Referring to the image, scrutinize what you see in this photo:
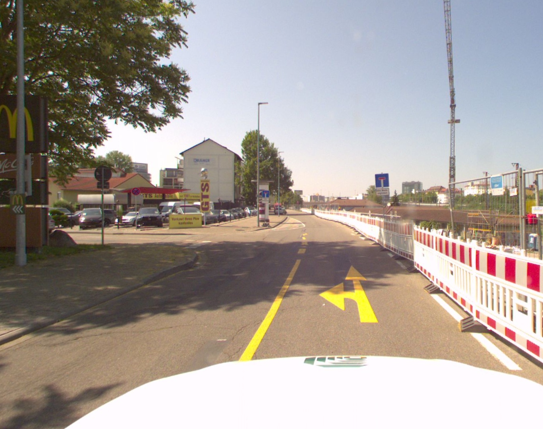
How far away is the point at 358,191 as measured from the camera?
16.5 m

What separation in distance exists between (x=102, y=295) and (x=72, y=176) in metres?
10.9

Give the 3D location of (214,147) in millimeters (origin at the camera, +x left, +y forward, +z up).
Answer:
(10813, 80675, 13506)

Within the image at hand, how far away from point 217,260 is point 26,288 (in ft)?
17.6

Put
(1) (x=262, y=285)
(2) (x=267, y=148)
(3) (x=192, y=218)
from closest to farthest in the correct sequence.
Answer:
(1) (x=262, y=285) < (3) (x=192, y=218) < (2) (x=267, y=148)

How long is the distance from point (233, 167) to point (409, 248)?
239 feet

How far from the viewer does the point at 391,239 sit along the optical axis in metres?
11.9

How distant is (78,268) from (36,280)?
1.48m

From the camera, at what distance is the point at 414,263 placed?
870 centimetres

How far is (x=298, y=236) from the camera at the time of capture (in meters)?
21.2

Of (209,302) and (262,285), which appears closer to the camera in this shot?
(209,302)

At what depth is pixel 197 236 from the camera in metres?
24.7

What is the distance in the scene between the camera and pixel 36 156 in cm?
1180

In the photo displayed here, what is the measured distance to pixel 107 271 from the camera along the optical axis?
9.90 meters

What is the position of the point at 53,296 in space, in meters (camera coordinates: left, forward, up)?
(3.71, 7.44, -1.41)

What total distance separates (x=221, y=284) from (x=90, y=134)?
8.44 metres

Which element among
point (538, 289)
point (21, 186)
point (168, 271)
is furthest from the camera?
point (21, 186)

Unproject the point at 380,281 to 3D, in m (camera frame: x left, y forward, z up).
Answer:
(-2.30, 7.75, -1.38)

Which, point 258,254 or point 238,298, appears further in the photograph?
point 258,254

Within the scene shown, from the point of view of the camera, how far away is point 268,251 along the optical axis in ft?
46.8

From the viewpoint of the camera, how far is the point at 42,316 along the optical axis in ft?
20.9

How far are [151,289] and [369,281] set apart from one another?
176 inches
